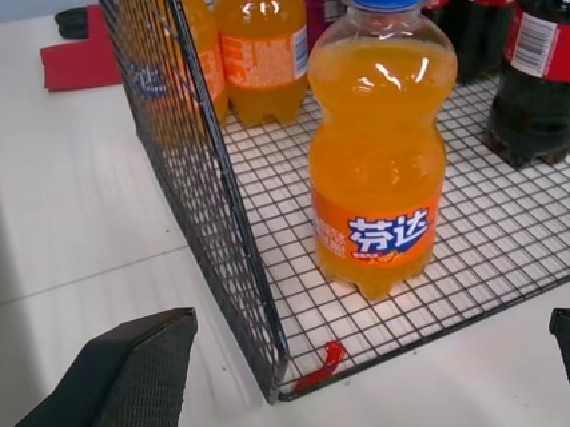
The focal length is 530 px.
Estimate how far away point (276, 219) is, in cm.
33.0
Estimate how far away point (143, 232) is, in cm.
32.1
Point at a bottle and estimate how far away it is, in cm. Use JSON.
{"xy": [383, 64], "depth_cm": 19.9}
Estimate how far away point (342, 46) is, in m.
0.201
